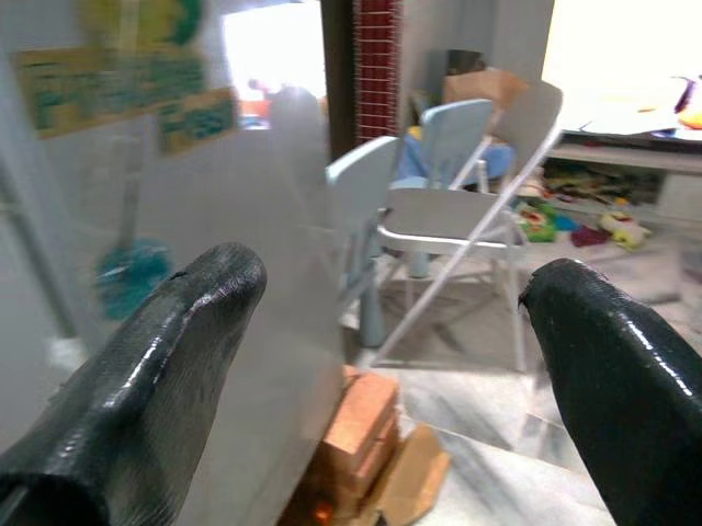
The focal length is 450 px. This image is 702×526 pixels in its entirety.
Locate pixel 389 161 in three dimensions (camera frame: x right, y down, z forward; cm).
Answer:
(9.6, -23.7, 109.8)

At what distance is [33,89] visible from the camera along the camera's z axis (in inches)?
10.41

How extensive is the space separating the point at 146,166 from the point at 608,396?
35.6cm

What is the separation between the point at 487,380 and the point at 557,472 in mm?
287

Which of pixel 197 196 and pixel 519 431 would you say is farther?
pixel 519 431

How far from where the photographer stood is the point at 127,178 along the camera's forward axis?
33.4cm

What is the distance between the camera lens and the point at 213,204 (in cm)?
43.1

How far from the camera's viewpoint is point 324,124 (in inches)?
26.15

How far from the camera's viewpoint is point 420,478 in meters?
0.92

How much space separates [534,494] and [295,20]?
97.9 centimetres

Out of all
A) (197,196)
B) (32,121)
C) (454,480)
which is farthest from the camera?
(454,480)

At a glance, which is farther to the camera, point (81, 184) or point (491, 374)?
point (491, 374)

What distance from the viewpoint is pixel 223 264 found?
0.09 m

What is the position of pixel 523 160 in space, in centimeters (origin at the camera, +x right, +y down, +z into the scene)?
(39.6, -22.1, 101.0)

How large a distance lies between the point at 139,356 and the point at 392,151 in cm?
107.2

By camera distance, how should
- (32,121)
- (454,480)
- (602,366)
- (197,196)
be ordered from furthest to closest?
1. (454,480)
2. (197,196)
3. (32,121)
4. (602,366)

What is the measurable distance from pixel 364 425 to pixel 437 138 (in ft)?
3.13

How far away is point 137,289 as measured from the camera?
360 millimetres

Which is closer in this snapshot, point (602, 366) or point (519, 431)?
point (602, 366)

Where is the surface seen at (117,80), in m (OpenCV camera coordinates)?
(-0.166, -0.126, 0.313)

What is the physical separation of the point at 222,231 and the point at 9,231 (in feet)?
0.60

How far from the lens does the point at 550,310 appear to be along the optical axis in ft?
0.30

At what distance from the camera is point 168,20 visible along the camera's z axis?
34.5 cm
